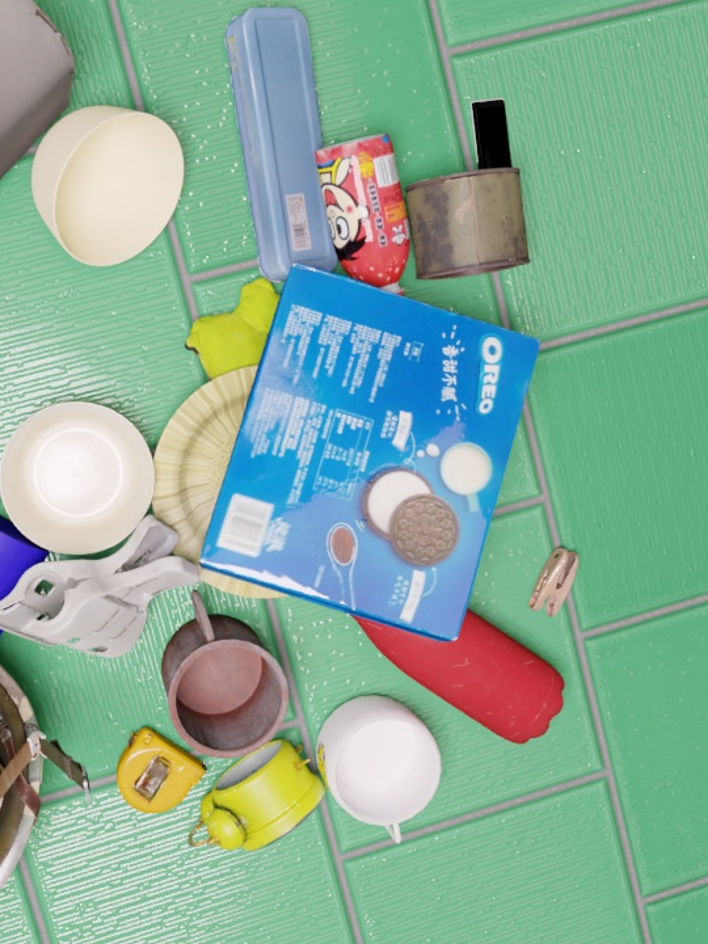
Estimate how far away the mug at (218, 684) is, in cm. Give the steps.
Edges: (196, 589), (196, 752)
True size ≈ 12.6 cm
Apparent size = 752 - 589 = 163 px
Focal length ≈ 1200 px
Distance = focal length · true size / apparent size = 1200 · 12.6 / 163 = 92.8 cm
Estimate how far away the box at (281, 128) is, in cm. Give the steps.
Edges: (250, 8), (286, 278)
True size ≈ 21.5 cm
Apparent size = √((286 - 250)² + (278 - 8)²) = 272 px
Distance = focal length · true size / apparent size = 1200 · 21.5 / 272 = 94.9 cm
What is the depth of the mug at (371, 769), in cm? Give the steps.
Edges: (325, 720), (432, 800)
True size ≈ 10.8 cm
Apparent size = √((432 - 325)² + (800 - 720)²) = 134 px
Distance = focal length · true size / apparent size = 1200 · 10.8 / 134 = 96.7 cm
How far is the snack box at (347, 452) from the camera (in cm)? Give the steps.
Edges: (421, 302), (328, 607)
True size ≈ 23.7 cm
Apparent size = √((421 - 328)² + (607 - 302)²) = 319 px
Distance = focal length · true size / apparent size = 1200 · 23.7 / 319 = 89.2 cm
